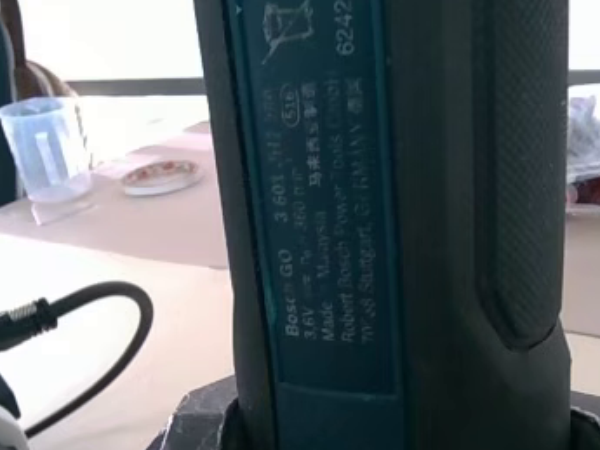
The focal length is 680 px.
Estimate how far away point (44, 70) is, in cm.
110.7
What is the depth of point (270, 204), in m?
0.064
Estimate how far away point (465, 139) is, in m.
0.060
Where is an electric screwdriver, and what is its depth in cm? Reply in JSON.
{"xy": [385, 47], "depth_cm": 5.8}
